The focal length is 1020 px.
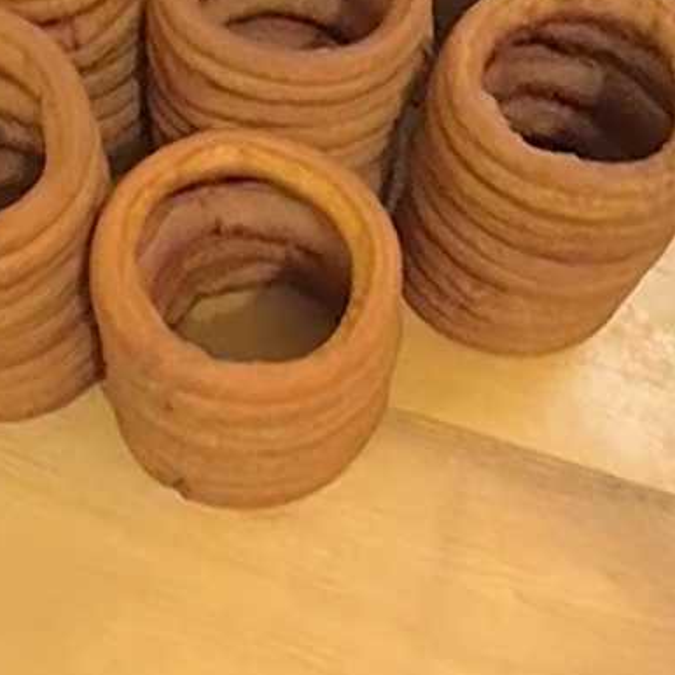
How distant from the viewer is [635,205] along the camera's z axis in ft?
2.208

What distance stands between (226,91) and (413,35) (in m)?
0.137

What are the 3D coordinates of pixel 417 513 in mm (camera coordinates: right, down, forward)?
(60, 135, 797)

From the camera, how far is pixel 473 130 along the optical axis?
26.37 inches

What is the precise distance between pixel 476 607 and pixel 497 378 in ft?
0.636

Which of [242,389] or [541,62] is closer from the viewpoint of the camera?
[242,389]

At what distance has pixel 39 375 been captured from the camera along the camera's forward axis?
29.46 inches

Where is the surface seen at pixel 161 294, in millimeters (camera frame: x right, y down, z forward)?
(-133, -33, 763)

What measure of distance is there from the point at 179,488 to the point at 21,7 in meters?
0.371

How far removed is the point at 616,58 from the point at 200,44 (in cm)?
31.4

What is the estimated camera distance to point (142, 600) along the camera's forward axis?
29.73 inches

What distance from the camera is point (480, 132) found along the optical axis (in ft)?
2.195

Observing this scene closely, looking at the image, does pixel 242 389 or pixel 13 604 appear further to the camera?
pixel 13 604

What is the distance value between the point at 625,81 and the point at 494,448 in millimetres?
303

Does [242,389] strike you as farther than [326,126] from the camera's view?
No

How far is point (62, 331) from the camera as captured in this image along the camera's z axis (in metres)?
0.722

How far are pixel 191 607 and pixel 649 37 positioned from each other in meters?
0.523

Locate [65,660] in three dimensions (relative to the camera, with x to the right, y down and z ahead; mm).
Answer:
(-200, 237, 739)

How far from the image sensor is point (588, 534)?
80.5 cm

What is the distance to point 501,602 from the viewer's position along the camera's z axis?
2.533 ft

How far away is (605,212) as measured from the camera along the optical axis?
0.676 m
